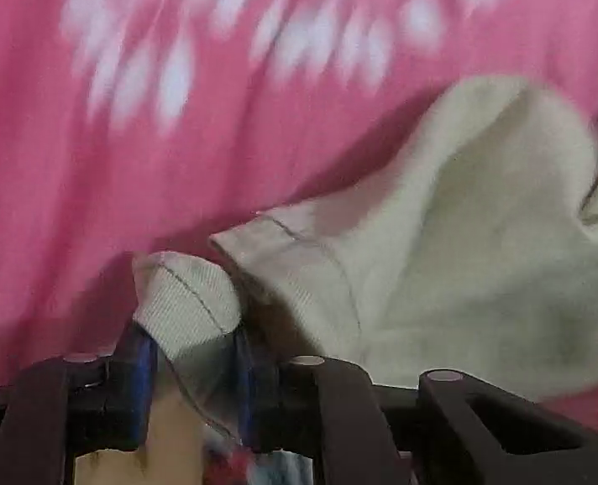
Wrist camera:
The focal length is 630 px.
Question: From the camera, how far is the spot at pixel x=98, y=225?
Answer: 193 mm.

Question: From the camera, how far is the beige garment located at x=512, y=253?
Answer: 213 mm.

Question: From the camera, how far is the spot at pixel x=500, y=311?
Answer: 214 mm.

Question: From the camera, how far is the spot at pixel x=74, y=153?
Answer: 189 mm.

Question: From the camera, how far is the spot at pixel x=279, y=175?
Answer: 218 mm.

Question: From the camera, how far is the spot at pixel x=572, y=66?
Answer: 279 mm.

